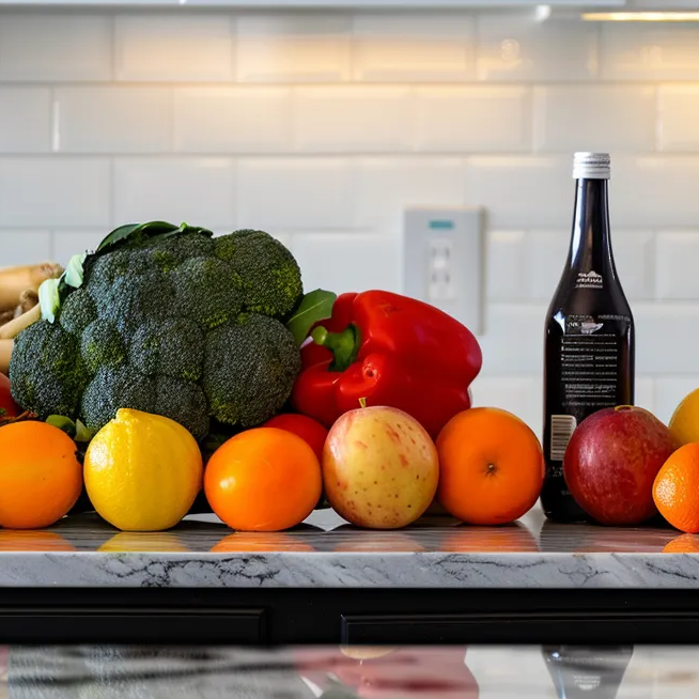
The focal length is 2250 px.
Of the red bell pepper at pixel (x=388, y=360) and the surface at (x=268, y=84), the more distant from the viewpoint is the surface at (x=268, y=84).
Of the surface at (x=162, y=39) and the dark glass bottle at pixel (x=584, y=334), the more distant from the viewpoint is the surface at (x=162, y=39).
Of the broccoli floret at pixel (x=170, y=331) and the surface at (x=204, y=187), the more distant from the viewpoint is the surface at (x=204, y=187).
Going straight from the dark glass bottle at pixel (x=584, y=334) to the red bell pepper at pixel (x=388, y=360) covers 0.13 m.
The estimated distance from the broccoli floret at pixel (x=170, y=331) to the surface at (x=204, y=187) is 0.84 m.
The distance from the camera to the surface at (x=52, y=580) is 1.34 m.
